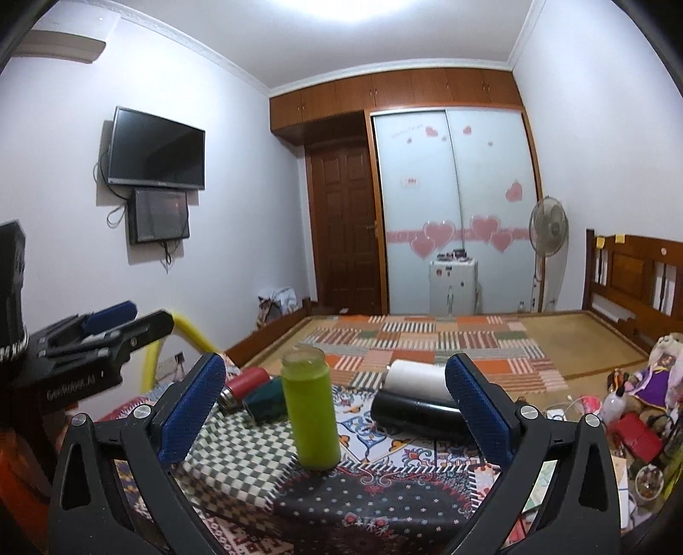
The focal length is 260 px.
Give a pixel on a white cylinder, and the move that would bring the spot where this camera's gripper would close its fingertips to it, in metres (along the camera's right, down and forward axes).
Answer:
(415, 375), offset (0.141, 0.123, 0.295)

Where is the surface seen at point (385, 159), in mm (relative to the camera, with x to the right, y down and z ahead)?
(461, -1109, 2163)

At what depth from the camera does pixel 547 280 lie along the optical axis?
1768 mm

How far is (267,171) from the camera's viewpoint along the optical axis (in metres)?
2.39

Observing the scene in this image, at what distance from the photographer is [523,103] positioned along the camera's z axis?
1.54 m

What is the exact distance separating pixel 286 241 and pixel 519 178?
2419 millimetres

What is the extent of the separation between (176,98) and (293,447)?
1.96 metres

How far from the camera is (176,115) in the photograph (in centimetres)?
122.8

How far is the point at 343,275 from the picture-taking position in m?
3.14

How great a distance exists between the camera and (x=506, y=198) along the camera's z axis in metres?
1.85

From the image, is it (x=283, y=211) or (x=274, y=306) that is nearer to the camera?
(x=274, y=306)

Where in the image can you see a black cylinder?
[415, 411]

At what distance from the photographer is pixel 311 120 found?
2254 millimetres

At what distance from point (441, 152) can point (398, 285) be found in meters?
1.28

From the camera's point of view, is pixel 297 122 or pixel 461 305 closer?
pixel 461 305

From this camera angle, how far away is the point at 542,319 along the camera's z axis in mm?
1156

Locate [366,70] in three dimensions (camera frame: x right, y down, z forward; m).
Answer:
(0.311, -2.061, 1.933)

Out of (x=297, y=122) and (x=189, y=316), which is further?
(x=297, y=122)

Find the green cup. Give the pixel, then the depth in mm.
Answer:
(311, 409), 294 mm

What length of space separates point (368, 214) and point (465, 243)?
3.934ft
